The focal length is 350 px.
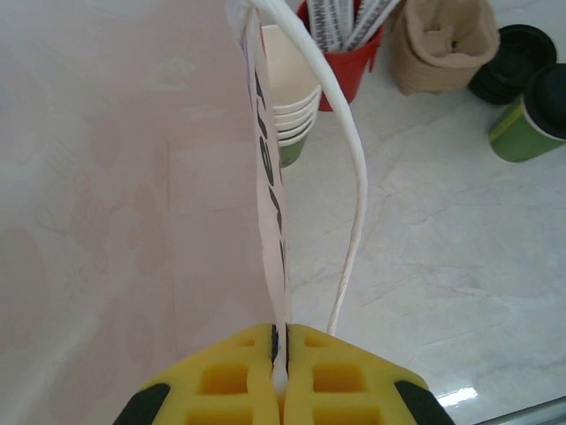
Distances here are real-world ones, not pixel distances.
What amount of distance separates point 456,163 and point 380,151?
0.103m

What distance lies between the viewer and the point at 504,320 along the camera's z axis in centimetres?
41.4

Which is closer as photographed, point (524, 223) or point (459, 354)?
point (459, 354)

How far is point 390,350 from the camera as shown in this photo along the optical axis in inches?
16.02

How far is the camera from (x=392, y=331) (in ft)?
1.353

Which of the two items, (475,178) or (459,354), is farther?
(475,178)

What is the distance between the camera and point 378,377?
64mm

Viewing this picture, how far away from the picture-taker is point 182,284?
344mm

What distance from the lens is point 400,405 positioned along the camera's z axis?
55mm

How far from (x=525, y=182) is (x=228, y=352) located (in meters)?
0.519

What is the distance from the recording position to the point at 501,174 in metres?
0.461

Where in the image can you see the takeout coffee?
(520, 134)

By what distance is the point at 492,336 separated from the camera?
1.345 ft

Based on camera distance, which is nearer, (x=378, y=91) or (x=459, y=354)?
(x=459, y=354)

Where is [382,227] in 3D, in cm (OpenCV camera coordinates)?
(13.4, 1.8, 44.5)

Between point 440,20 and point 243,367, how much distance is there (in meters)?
0.505

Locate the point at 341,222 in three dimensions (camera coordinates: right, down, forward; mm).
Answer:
(82, 12, 447)

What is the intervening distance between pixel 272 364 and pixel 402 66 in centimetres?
44.0
